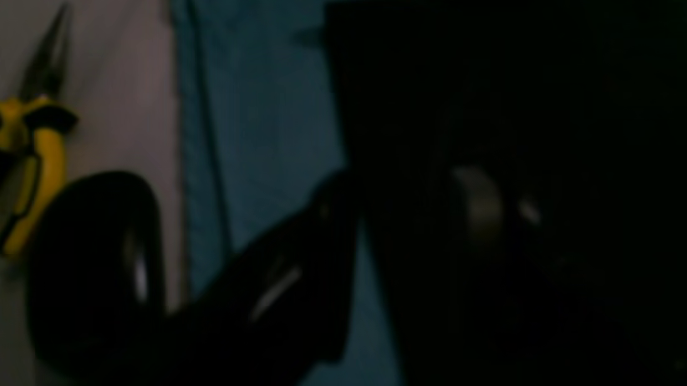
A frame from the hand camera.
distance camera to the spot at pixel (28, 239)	26.5 cm.
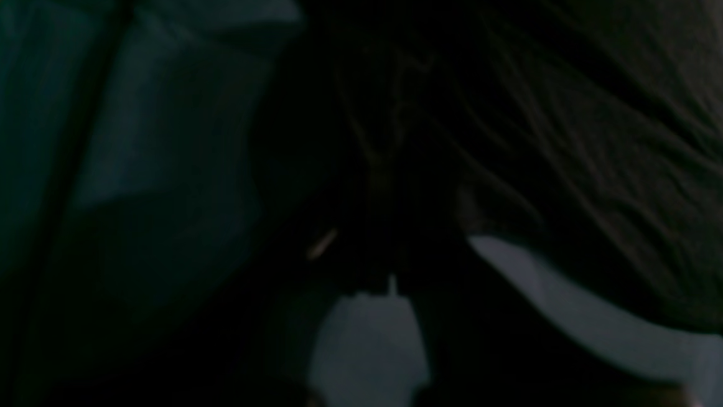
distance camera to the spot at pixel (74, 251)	9.0 cm.
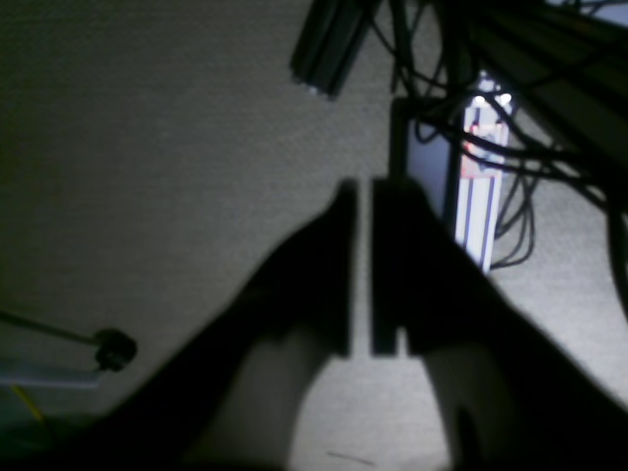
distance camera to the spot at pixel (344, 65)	54.5 cm.
